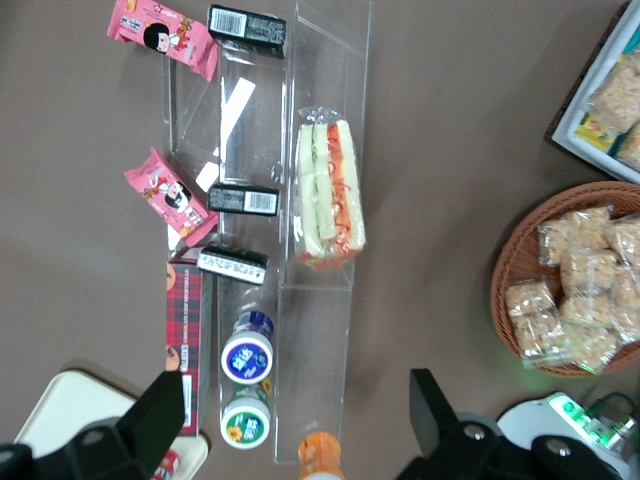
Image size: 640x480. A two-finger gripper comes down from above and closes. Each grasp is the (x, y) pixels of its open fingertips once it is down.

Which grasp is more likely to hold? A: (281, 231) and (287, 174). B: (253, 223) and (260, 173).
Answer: B

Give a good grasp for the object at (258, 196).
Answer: [[245, 220], [249, 174]]

